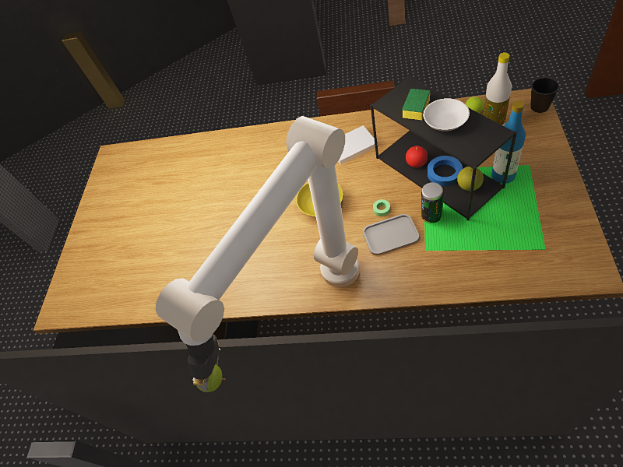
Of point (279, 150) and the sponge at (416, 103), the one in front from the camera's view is the sponge at (416, 103).
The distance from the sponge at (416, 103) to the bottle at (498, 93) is 0.31 meters.
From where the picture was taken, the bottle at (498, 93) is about 1.53 meters away.
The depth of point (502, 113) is 1.60 meters.
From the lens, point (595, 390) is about 1.42 meters away.
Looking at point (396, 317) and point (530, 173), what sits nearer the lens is point (530, 173).
